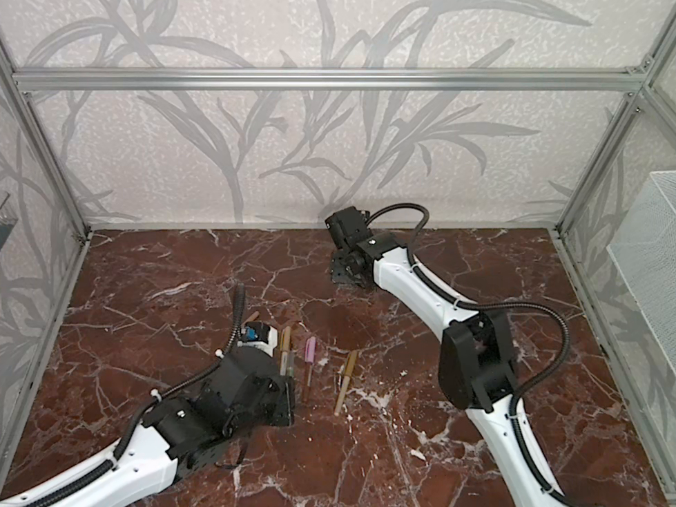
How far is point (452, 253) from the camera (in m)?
1.197
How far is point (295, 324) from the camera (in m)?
1.064
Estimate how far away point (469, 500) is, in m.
0.841
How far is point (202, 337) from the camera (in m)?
1.045
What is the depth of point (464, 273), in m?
1.160
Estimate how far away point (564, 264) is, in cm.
119.0
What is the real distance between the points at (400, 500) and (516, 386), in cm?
29.9
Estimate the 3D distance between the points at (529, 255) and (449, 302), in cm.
59.7
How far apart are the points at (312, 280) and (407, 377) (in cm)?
30.1
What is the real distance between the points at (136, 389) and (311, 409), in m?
0.335
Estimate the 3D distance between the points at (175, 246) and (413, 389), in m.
0.634
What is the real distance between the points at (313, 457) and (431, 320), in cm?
34.7
